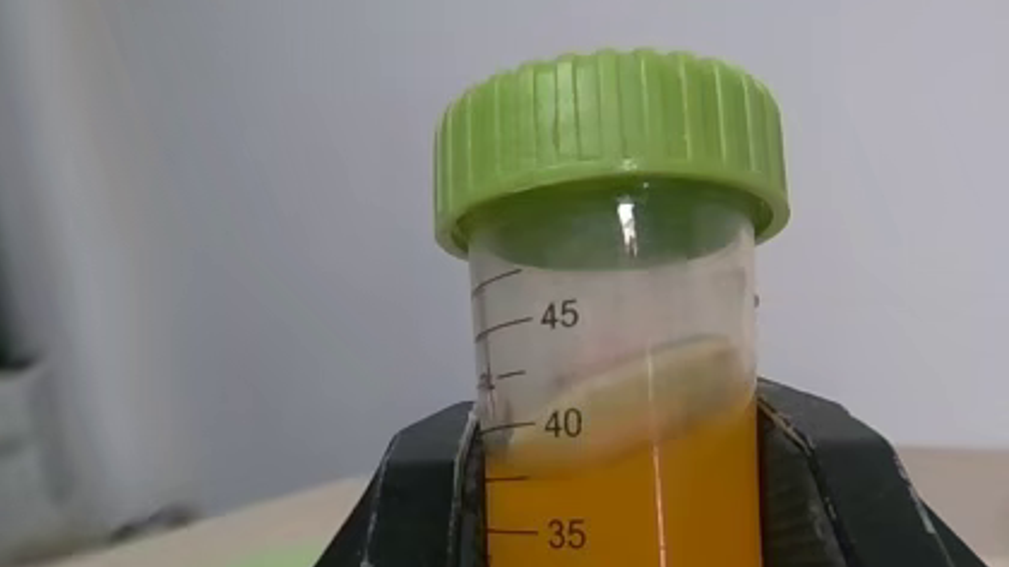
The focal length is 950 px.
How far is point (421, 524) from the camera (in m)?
0.071
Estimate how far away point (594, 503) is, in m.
0.079
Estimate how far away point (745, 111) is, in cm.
8.0
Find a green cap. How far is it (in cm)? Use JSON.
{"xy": [611, 116], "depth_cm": 7.5}
